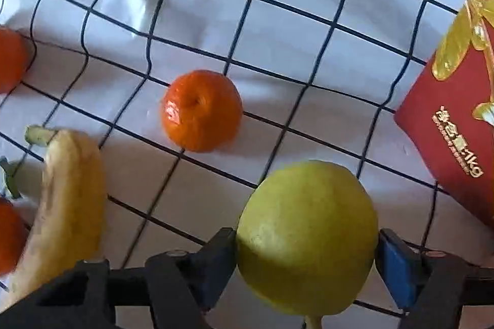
Q: Suppose a robot must pull the banana, not push it, so it lines up with the image centre. Which side of the banana should the gripper hold, right or left?
A: right
Q: Which horizontal direction in the camera image points from the banana toward the small orange fruit at (200, 108): right or left?
A: right
Q: If the photo is trimmed a little at a time from the top, which of the banana or the small orange fruit at (200, 108) gets cut off first?
A: the small orange fruit
